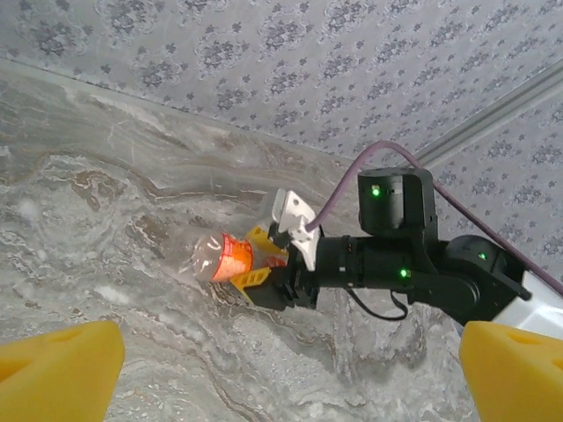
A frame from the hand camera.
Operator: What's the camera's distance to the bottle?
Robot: 0.372 metres
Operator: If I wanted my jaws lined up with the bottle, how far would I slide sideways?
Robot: 0.073 metres to the left
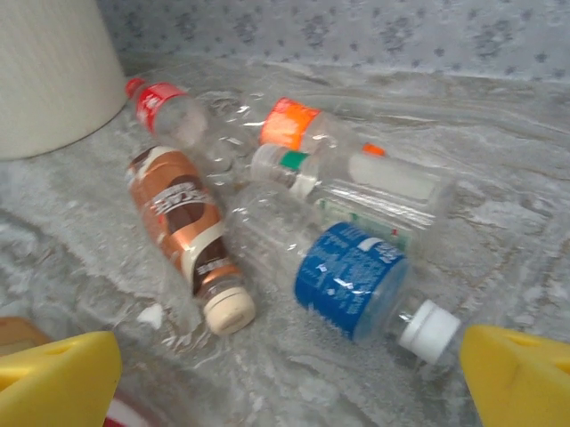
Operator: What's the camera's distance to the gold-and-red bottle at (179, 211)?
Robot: 0.252 metres
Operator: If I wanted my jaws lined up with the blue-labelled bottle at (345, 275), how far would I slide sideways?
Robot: 0.032 metres to the right
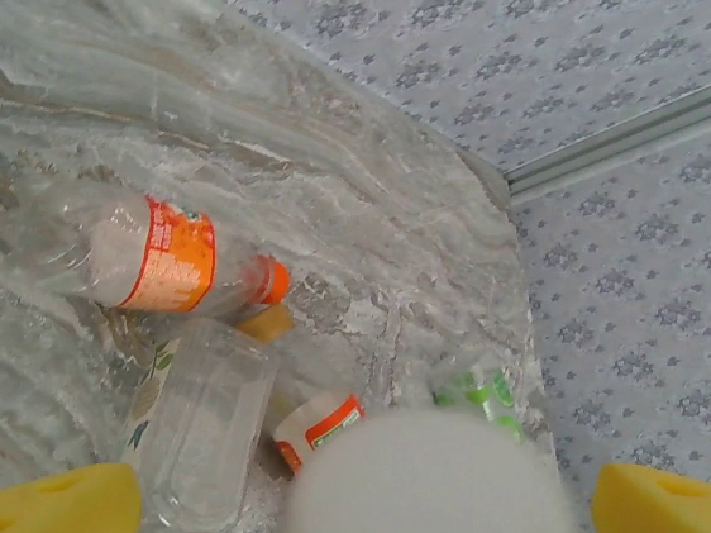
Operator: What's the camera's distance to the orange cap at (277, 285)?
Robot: 0.321 metres
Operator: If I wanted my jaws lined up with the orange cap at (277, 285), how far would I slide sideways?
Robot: 0.056 metres to the left
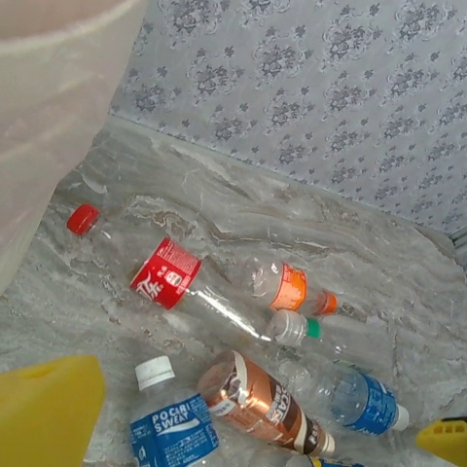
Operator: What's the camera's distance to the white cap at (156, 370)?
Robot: 0.329 metres
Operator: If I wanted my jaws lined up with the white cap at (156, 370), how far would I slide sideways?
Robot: 0.113 metres to the left
